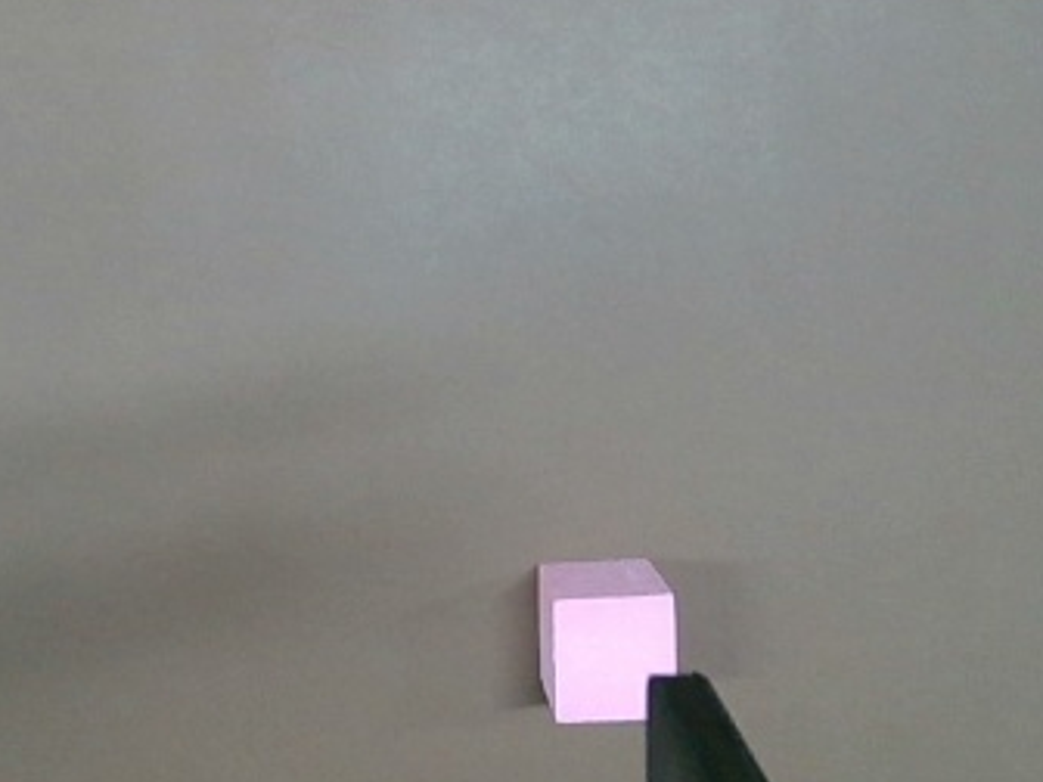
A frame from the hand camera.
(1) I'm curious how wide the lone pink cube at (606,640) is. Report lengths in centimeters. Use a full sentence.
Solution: The estimated width of the lone pink cube at (606,640) is 6.6 centimeters.
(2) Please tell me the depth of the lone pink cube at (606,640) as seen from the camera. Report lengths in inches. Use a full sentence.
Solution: The range from the camera to the lone pink cube at (606,640) is 22.9 inches.
